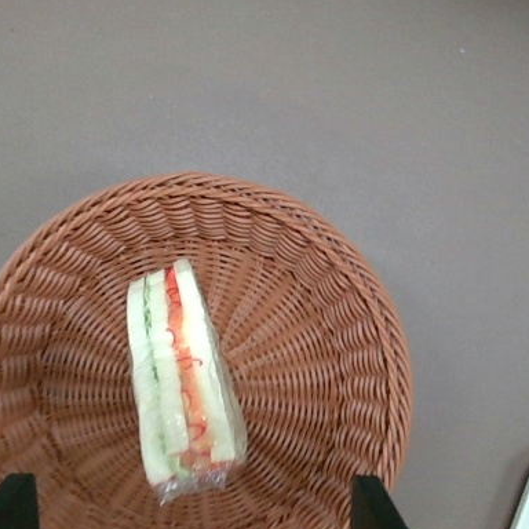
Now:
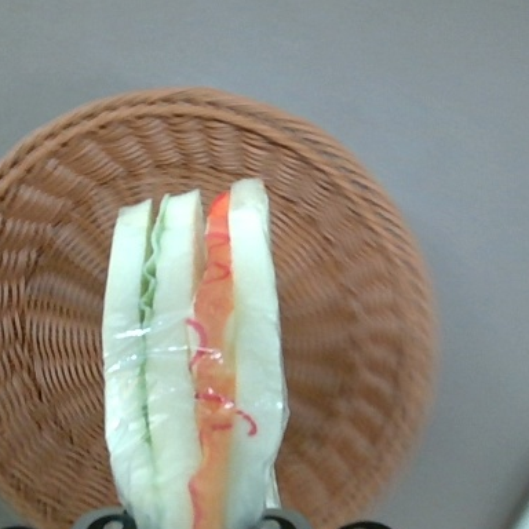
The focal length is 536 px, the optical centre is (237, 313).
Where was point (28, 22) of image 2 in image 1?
[33, 133]
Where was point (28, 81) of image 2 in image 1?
[35, 181]
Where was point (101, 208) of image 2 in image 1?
[107, 282]
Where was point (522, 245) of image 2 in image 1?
[473, 278]
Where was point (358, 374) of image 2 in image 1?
[349, 405]
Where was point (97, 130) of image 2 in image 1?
[103, 214]
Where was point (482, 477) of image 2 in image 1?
[473, 490]
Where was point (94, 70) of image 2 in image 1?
[92, 167]
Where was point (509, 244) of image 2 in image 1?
[461, 278]
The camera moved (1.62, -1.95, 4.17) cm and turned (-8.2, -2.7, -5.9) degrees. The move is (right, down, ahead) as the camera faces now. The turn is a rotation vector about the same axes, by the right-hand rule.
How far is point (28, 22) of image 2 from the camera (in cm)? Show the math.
Same point in image 1: (33, 133)
Lens distortion: small
Without the rotation = (33, 133) rotated by (8.2, 2.7, 5.9) degrees = (74, 26)
Disparity in x = 74 - 28 = 46 px
Pixels from centre = 74 - 237 = -163 px
Depth = (focal length · move right - pixels from centre · move ahead) / disparity = (536 · 1.62 - (-163) · 4.17) / 46 = (868.32 - (-679.71)) / 46 = 1548.03 / 46 = 33.7 cm
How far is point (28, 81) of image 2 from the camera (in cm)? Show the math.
Same point in image 1: (35, 181)
Lens distortion: small
Without the rotation = (35, 181) rotated by (8.2, 2.7, 5.9) degrees = (73, 79)
Disparity in x = 73 - 28 = 45 px
Pixels from centre = 73 - 237 = -164 px
Depth = (focal length · move right - pixels from centre · move ahead) / disparity = (536 · 1.62 - (-164) · 4.17) / 45 = (868.32 - (-683.88)) / 45 = 1552.2 / 45 = 34.5 cm
